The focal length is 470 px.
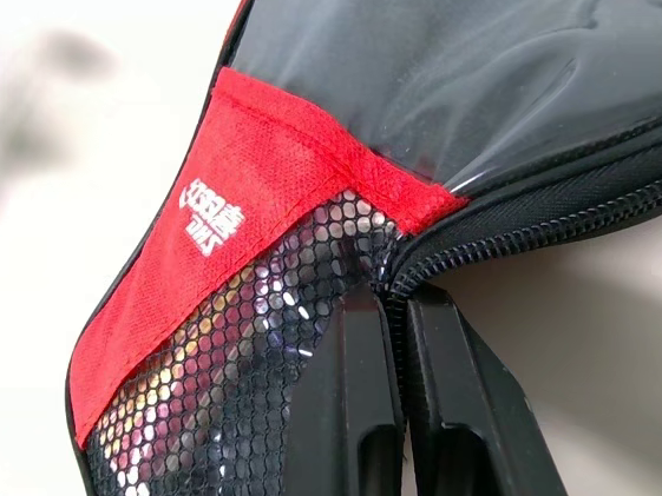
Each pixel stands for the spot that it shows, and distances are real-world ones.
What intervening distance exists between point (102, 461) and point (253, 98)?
4.50 inches

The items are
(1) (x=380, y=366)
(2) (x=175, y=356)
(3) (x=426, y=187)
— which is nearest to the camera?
(1) (x=380, y=366)

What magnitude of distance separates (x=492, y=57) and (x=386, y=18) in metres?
0.03

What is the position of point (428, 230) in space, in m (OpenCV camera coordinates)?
(0.018, -0.003, 0.086)

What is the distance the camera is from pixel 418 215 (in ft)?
0.29

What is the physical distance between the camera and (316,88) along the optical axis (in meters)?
0.13

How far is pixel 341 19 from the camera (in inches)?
5.01

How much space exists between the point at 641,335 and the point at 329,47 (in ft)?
0.34

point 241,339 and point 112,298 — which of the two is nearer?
point 241,339

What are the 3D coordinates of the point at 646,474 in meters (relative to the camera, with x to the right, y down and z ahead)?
(0.059, 0.043, 0.084)

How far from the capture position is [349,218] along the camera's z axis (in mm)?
98

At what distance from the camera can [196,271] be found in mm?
126

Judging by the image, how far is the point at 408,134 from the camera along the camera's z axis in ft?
0.35

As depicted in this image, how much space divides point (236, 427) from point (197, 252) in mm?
47

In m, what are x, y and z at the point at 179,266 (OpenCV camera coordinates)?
(-0.043, 0.005, 0.134)

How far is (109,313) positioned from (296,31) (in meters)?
0.11

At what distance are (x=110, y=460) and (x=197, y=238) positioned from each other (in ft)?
0.23

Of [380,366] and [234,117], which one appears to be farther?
[234,117]

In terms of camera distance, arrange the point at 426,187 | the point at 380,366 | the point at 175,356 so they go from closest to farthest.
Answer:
the point at 380,366 → the point at 426,187 → the point at 175,356

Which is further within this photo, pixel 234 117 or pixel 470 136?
pixel 234 117

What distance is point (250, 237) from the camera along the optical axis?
0.11 m

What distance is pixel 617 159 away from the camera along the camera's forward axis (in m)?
0.08

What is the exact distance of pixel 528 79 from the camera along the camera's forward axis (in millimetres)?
94
